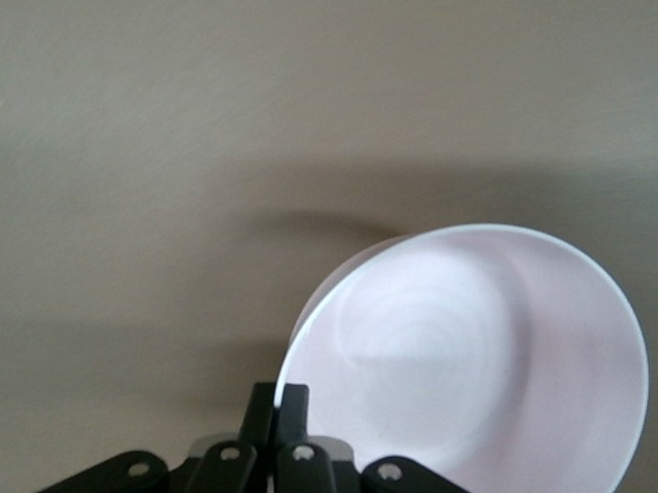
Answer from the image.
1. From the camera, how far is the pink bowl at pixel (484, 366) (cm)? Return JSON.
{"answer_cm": 19.1}
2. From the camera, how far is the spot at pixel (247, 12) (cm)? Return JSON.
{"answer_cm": 19.1}
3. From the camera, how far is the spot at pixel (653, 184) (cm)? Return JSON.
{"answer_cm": 20.7}
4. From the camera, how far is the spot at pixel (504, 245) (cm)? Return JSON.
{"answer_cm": 16.4}
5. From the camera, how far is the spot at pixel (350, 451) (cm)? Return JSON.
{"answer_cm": 14.4}
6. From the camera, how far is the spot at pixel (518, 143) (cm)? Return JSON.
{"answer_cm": 20.3}
